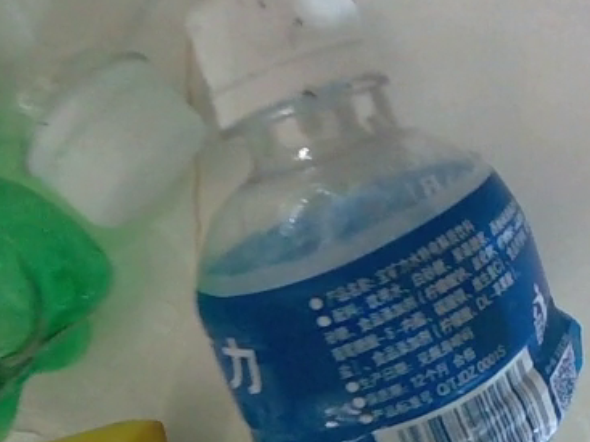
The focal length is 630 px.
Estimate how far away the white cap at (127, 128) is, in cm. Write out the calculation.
Physical size ≈ 2.8 cm
Edges: (61, 195), (169, 87)
Size in pixels = √((169 - 61)² + (195 - 87)²) = 153 px
Depth = focal length × physical size / size in pixels = 630 × 2.8 / 153 = 11.5 cm
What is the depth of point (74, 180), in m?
0.12
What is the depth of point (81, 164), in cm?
11.4
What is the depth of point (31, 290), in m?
0.12
